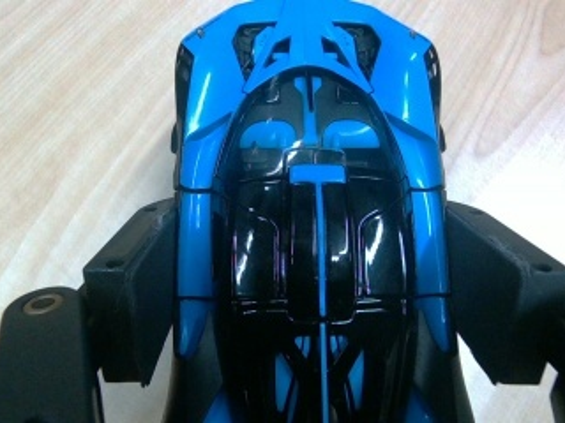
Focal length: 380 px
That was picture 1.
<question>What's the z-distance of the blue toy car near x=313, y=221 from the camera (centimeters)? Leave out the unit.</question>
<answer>8.0</answer>
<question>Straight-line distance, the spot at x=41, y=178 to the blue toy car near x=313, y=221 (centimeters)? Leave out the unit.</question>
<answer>13.4</answer>
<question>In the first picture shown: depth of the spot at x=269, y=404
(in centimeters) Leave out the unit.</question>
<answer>7.6</answer>
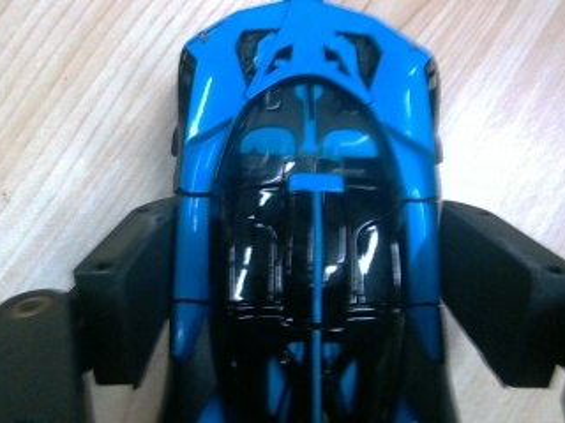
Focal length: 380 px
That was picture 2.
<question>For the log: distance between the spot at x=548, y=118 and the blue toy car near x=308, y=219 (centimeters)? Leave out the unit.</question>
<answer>9.7</answer>
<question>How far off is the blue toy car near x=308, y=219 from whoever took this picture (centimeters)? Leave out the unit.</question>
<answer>7.8</answer>
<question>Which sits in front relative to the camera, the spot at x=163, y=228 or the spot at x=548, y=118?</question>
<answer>spot at x=163, y=228</answer>
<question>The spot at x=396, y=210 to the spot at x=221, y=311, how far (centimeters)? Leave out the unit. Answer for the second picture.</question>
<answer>4.2</answer>
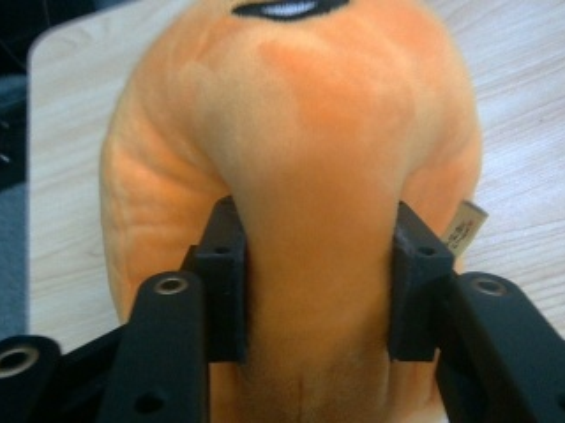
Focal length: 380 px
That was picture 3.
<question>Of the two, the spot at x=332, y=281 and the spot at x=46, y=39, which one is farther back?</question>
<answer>spot at x=46, y=39</answer>
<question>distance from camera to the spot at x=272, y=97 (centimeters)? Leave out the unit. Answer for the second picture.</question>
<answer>8.6</answer>
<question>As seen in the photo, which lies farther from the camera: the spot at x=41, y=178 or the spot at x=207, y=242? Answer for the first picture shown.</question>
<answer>spot at x=41, y=178</answer>
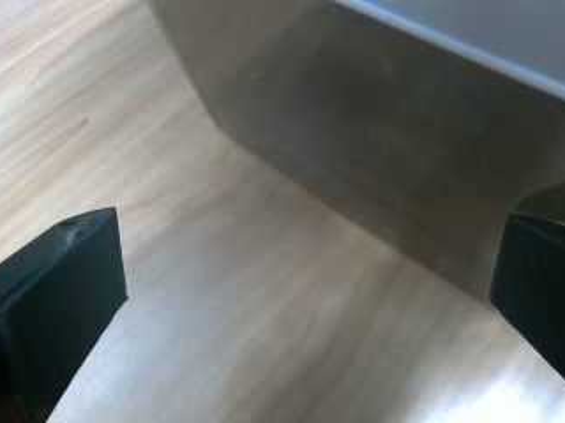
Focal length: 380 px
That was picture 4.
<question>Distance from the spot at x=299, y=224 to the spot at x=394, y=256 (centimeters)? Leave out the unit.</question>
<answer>4.2</answer>
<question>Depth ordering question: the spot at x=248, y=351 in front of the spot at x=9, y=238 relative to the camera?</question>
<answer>yes</answer>
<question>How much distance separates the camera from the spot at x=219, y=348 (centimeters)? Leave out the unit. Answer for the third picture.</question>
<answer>8.1</answer>
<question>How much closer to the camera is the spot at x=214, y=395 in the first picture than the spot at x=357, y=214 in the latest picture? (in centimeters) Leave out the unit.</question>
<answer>8.8</answer>
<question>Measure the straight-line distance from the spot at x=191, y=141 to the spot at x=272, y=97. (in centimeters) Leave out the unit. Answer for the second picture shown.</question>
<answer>2.1</answer>
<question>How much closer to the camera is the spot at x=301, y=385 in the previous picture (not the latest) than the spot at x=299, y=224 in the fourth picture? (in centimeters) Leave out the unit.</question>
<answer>7.9</answer>
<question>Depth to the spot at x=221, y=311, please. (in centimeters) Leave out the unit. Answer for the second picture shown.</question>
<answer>7.7</answer>
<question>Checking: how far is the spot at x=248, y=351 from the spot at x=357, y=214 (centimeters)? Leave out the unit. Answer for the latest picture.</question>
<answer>7.1</answer>
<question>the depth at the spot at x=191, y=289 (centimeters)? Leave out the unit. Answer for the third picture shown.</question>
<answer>7.1</answer>
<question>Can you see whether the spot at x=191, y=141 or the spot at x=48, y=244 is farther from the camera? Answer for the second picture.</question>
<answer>spot at x=48, y=244</answer>
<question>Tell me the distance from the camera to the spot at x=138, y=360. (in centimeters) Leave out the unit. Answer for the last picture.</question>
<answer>14.6</answer>
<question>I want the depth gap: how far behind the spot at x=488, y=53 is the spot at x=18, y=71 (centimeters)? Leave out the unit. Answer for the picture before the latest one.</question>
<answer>85.3</answer>
